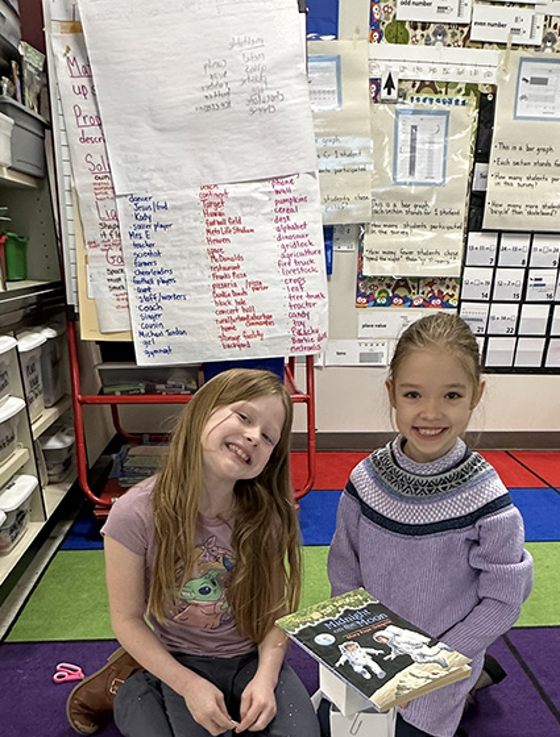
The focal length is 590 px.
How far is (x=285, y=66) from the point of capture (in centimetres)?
179

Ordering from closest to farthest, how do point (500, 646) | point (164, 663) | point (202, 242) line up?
point (164, 663) → point (500, 646) → point (202, 242)

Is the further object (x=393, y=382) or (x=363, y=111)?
(x=363, y=111)

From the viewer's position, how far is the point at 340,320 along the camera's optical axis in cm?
263

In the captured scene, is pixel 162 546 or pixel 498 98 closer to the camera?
pixel 162 546

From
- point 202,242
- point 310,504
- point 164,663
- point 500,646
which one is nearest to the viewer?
point 164,663

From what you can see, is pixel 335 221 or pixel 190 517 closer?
pixel 190 517

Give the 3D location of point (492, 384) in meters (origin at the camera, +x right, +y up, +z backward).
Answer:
(1.00, -0.08, -2.73)

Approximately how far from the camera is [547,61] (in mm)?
2408

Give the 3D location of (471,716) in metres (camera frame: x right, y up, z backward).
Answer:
(0.41, -0.74, -1.17)

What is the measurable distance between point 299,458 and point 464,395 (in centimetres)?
179

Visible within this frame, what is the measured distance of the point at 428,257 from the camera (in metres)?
2.55

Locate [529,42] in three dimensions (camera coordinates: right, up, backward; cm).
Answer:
(98, 126, -240)

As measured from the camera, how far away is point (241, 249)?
71.5 inches

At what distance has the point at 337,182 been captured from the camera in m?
2.44

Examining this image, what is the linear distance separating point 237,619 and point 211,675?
0.12 m

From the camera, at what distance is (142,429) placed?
8.95 ft

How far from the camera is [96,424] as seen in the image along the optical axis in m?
2.60

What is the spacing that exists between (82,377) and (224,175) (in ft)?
3.90

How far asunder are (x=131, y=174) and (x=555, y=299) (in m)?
1.89

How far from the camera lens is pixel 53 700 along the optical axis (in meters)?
1.24

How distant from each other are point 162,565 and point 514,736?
80 centimetres

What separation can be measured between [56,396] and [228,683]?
1.43 m
